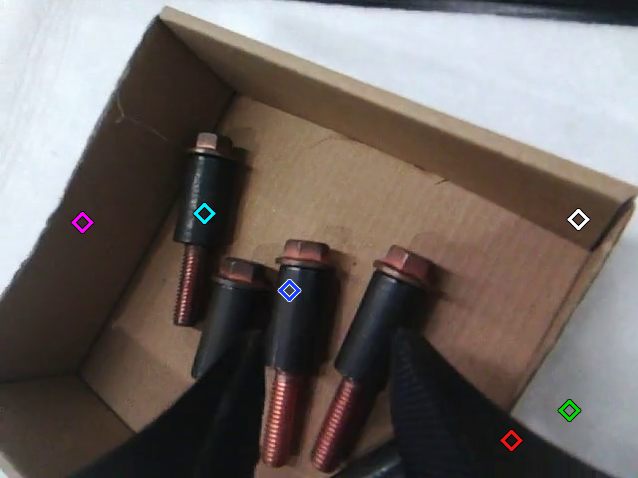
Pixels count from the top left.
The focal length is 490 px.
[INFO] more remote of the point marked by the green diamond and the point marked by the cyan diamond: point marked by the cyan diamond
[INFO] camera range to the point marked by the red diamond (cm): 7.4
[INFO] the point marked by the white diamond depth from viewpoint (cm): 13.3
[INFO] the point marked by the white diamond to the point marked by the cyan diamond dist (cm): 12.6
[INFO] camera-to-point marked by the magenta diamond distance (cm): 17.5
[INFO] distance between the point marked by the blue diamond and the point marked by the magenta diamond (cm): 7.8
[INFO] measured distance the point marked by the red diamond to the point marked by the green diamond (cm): 7.9
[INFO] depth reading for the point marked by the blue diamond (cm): 16.5
